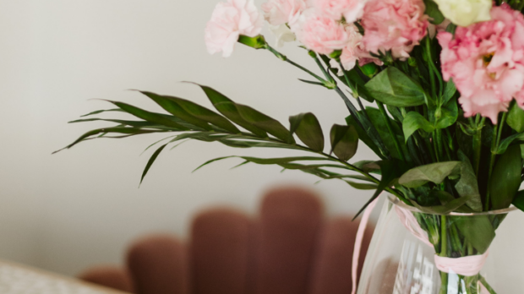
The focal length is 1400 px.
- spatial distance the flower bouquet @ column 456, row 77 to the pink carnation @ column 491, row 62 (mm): 24
